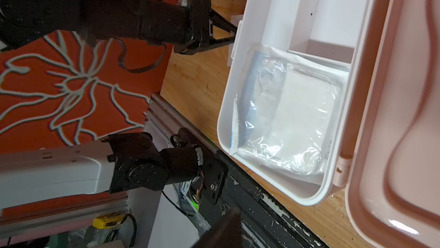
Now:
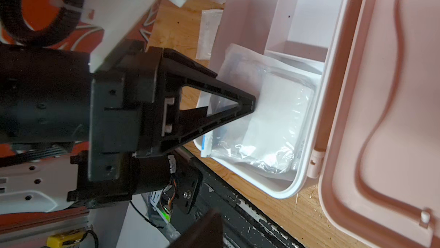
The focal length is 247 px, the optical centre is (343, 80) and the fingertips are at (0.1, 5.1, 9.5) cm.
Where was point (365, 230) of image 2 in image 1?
[392, 241]
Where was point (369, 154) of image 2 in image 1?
[399, 159]
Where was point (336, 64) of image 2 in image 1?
[364, 63]
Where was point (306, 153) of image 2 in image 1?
[333, 155]
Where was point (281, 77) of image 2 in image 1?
[305, 74]
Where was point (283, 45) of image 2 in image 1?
[305, 44]
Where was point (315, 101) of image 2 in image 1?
[343, 101]
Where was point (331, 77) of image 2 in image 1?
[358, 77]
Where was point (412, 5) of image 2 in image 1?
out of view
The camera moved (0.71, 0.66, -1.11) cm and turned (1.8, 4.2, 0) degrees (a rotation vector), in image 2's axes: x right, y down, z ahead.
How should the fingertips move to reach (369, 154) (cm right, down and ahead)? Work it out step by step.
Match in image 1: (399, 159)
Lens distortion: small, but non-square pixels can throw off triangulation
Estimated depth ~ 20.3 cm
Right of the camera ~ 2.1 cm
Down from the camera ~ 5.7 cm
From the fingertips = (right, down, depth) - fingertips = (2.1, 5.7, 20.3) - (0.1, 5.1, 9.5) = (2.0, 0.6, 10.8) cm
Between the fingers? no
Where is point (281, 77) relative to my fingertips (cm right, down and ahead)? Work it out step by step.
Match in image 1: (305, 74)
Lens distortion: small
Without the rotation = (305, 74) rotated by (-1.8, -4.2, 0) degrees = (286, 82)
Disparity in x = 286 - 281 = 5 px, too small to triangulate
Estimated depth ~ 23.7 cm
Right of the camera = (x - centre x) * depth / focal length = (281 - 343) * 23.7 / 247 = -5.9 cm
Down from the camera = (y - centre y) * depth / focal length = (77 - 80) * 23.7 / 247 = -0.3 cm
From the fingertips = (right, down, depth) - fingertips = (-5.9, -0.3, 23.7) - (0.1, 5.1, 9.5) = (-6.0, -5.4, 14.2) cm
Between the fingers? no
